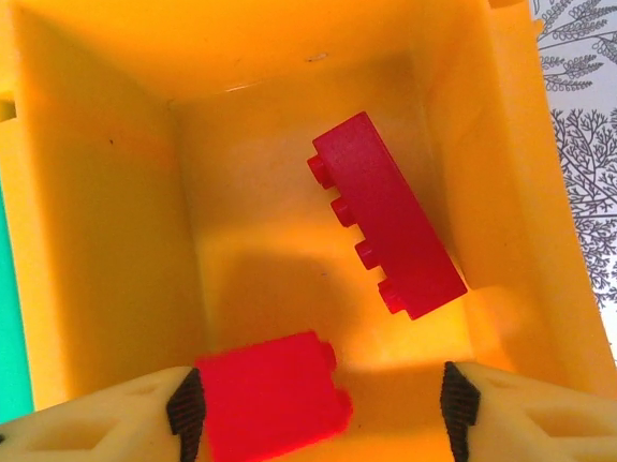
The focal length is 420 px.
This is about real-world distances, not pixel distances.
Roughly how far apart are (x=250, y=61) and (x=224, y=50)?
13 mm

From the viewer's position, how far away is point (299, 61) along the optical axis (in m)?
0.153

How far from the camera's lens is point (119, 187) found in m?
0.125

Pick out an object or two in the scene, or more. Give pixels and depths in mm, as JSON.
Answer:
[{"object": "orange bin", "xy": [99, 236], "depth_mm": 111}]

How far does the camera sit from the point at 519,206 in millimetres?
83

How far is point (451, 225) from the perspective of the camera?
5.76 inches

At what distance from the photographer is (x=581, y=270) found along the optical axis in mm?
79

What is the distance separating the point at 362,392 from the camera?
159 mm

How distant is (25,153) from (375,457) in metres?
0.148

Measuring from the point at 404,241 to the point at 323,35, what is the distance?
0.238ft

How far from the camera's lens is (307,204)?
0.531 feet

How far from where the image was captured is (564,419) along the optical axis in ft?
0.229

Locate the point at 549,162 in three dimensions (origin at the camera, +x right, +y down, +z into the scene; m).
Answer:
(0.047, -0.013, 0.080)

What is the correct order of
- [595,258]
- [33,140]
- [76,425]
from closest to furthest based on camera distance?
1. [76,425]
2. [33,140]
3. [595,258]

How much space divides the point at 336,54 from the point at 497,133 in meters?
0.084

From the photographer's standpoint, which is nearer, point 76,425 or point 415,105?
point 76,425

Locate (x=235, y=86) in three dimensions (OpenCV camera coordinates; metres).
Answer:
(-0.028, -0.056, 0.162)

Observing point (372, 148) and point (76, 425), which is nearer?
point (76, 425)
